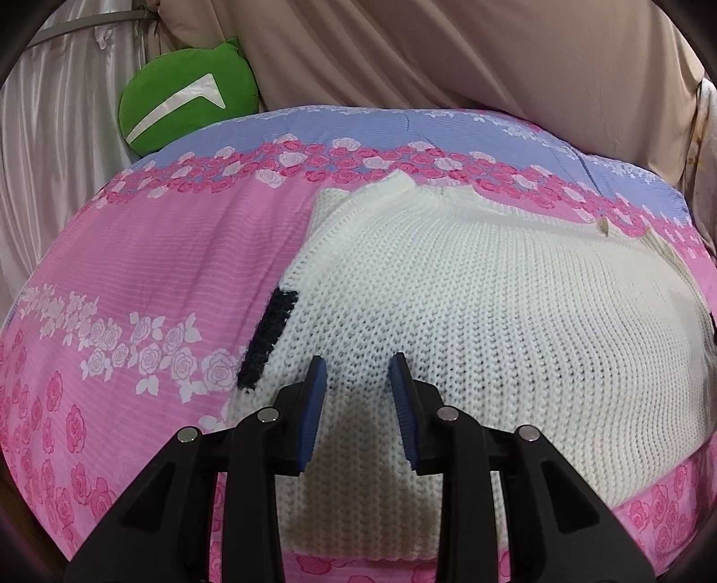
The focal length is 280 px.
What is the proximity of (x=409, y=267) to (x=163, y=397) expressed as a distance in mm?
168

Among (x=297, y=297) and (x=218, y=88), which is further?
(x=218, y=88)

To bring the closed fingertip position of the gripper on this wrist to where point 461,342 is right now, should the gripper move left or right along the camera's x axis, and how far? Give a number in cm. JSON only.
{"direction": "right", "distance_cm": 4.9}

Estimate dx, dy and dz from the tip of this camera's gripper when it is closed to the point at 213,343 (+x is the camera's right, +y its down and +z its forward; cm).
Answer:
(-9.0, -0.2, 2.3)

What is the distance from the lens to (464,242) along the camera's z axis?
16.0 cm

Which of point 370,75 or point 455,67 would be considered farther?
point 370,75

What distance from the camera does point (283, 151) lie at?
320 mm

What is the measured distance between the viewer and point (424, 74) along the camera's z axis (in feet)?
1.47

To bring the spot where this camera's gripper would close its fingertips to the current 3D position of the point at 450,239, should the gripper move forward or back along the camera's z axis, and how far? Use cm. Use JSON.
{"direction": "forward", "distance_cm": 3.1}

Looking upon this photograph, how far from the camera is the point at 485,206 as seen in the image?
0.759 feet

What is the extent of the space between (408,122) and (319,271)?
1.208 ft

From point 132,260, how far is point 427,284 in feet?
0.90

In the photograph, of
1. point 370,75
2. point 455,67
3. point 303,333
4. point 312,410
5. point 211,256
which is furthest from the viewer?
point 370,75

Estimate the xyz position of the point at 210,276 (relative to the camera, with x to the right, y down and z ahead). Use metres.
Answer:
(-0.110, -0.012, 0.186)

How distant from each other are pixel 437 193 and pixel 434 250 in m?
0.10

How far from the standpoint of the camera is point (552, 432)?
0.09 metres

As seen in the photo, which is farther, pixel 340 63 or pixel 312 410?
pixel 340 63

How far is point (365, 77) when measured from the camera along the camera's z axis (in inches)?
18.43

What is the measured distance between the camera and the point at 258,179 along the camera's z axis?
10.76 inches

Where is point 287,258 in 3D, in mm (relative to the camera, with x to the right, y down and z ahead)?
(-52, -24, 198)

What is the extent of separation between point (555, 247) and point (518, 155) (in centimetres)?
28.6

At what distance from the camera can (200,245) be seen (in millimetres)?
214

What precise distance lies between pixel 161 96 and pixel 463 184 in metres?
0.65

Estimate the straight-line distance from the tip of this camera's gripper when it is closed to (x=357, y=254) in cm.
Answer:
5.9

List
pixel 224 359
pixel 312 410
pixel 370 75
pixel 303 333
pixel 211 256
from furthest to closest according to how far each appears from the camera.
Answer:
pixel 370 75 > pixel 211 256 > pixel 224 359 > pixel 303 333 > pixel 312 410

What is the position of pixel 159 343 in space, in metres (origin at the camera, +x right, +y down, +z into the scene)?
(-0.138, 0.036, 0.153)

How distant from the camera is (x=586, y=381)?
0.305 feet
